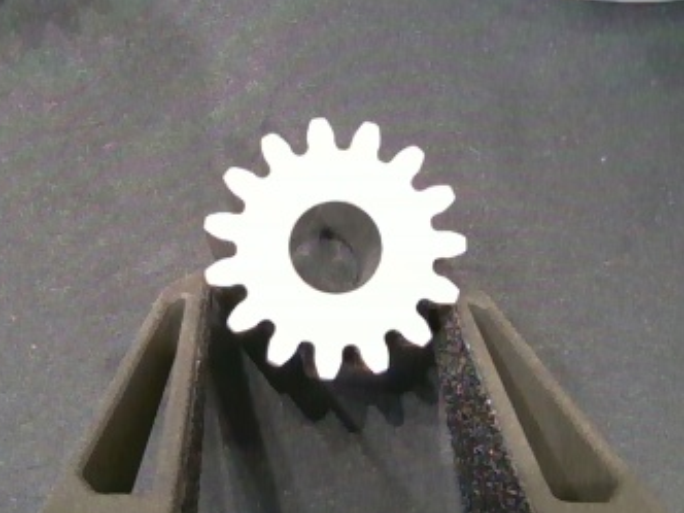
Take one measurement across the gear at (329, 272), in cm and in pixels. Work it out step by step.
Real size ≈ 3.7 cm
Edges: (318, 373), (344, 148)
Size in pixels = √((344 − 318)² + (373 − 148)²) = 226 px
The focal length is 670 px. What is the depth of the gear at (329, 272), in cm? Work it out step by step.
Depth = focal length × real size / size in pixels = 670 × 3.7 / 226 = 11.0 cm
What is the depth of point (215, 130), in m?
0.131
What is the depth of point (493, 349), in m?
0.104
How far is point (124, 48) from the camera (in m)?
0.132
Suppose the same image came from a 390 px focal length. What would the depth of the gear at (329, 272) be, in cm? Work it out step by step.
Depth = focal length × real size / size in pixels = 390 × 3.7 / 226 = 6.4 cm
